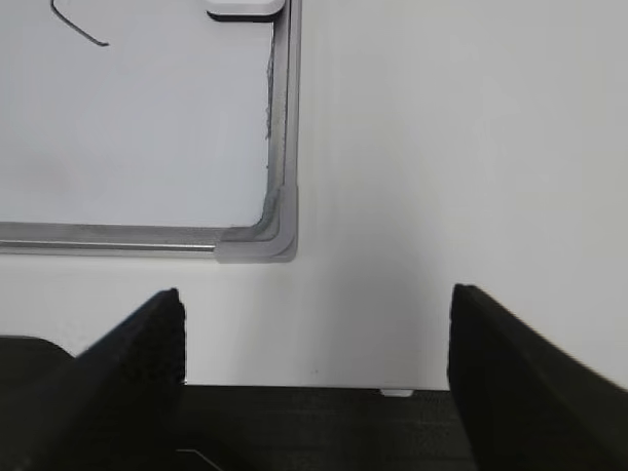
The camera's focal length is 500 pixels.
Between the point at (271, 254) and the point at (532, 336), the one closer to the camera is the point at (532, 336).
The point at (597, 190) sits 31.2 cm from the camera.
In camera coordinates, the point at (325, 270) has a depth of 29.4 cm.
